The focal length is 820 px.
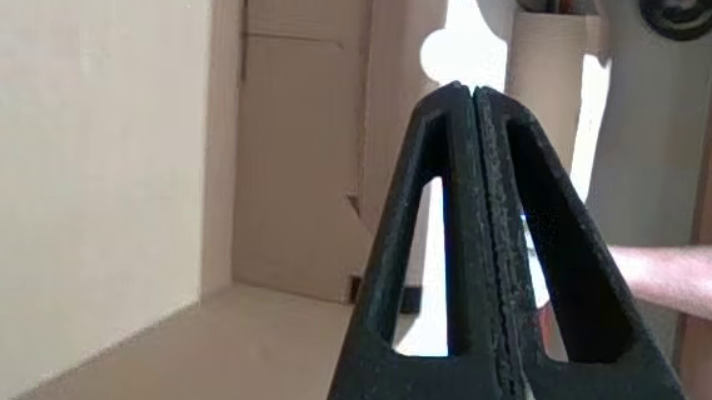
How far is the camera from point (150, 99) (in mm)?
366

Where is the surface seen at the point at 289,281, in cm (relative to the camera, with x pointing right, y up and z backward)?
(-3.5, -4.3, -44.4)

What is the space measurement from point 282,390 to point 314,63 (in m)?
0.167

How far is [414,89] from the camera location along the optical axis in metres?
0.385

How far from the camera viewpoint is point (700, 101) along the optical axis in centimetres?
146.1

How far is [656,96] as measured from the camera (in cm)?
149.0

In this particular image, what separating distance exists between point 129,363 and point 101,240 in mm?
54

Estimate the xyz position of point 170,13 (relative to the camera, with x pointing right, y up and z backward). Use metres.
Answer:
(-0.084, 0.085, -0.369)

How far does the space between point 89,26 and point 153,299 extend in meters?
0.135

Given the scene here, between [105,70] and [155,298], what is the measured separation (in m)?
0.116

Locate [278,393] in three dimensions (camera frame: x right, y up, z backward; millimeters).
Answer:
(-31, -77, -337)

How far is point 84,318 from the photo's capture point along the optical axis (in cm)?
35.0

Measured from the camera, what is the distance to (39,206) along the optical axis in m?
0.316

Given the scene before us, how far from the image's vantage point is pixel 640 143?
1.524 m

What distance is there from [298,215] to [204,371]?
10.9cm

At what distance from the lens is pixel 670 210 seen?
60.30 inches

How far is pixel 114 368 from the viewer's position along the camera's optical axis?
1.167 ft
